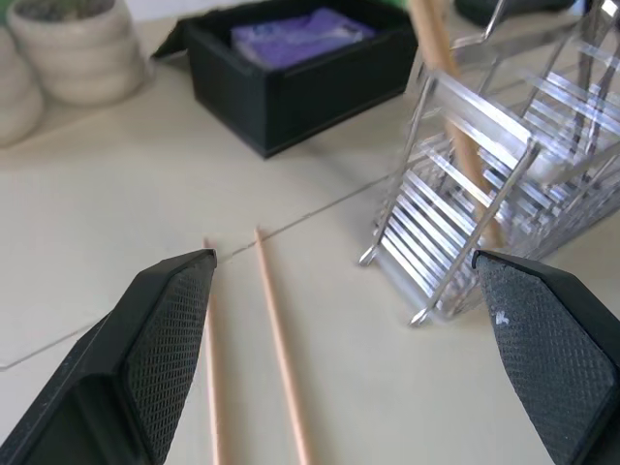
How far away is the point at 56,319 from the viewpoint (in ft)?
0.758

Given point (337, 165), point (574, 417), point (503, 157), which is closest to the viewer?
point (574, 417)

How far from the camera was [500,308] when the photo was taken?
92 millimetres

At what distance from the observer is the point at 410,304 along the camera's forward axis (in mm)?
256

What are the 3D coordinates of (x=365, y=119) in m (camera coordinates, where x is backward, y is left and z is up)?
(-0.401, -0.058, 0.119)

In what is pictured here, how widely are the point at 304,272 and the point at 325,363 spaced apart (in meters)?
0.066

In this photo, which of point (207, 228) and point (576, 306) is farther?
point (207, 228)

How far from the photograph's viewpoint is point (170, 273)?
3.07 inches

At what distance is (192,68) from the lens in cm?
37.2

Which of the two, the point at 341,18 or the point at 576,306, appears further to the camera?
the point at 341,18

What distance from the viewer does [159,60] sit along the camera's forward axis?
441 millimetres

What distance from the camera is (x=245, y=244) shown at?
279mm

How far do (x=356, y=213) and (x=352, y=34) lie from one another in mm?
211

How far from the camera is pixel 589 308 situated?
0.219ft

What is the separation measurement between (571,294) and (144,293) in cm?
7.9

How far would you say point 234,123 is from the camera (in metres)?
0.361

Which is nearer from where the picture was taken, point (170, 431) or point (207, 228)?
point (170, 431)

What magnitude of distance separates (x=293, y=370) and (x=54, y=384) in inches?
6.87

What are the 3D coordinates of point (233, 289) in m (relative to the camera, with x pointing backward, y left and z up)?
(-0.254, 0.050, -0.036)

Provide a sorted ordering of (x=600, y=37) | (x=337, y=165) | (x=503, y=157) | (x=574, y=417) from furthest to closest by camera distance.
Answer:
(x=337, y=165) > (x=600, y=37) > (x=503, y=157) > (x=574, y=417)

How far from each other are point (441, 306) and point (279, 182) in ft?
0.534

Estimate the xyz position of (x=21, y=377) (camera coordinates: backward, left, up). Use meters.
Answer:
(-0.208, 0.157, -0.078)

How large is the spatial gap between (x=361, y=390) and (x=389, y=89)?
32.5 centimetres
